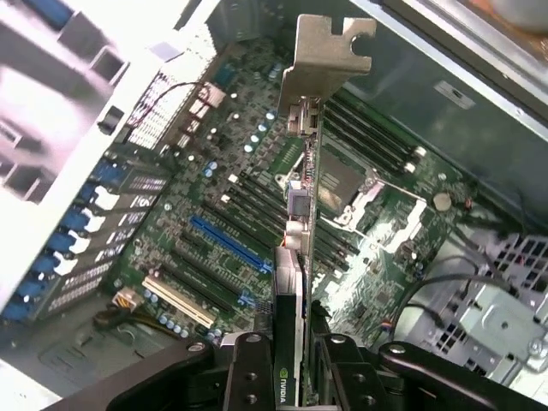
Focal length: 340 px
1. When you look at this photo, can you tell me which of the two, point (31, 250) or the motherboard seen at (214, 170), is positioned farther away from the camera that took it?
motherboard seen at (214, 170)
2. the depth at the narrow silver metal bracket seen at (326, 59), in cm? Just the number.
10.3
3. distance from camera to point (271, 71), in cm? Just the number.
35.6
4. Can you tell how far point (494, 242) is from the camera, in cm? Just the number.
38.6
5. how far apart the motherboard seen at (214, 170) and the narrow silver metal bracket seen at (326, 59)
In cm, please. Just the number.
27.0
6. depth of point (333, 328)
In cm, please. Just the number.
36.7
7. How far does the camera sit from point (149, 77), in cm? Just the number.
21.1
